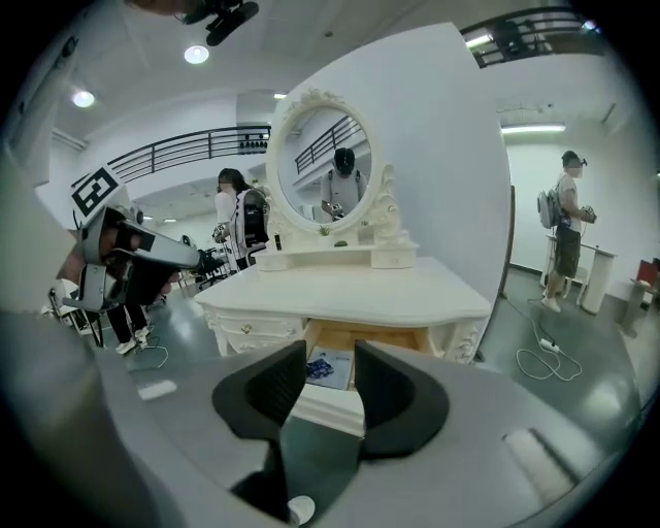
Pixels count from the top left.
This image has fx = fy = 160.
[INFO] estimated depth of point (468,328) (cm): 29.5
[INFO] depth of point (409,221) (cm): 71.7
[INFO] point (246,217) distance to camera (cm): 109.7
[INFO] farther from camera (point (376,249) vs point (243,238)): point (243,238)
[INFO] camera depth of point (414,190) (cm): 66.6
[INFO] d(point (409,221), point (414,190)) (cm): 15.5
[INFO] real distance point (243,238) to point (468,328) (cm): 132.5
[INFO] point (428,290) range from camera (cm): 38.9
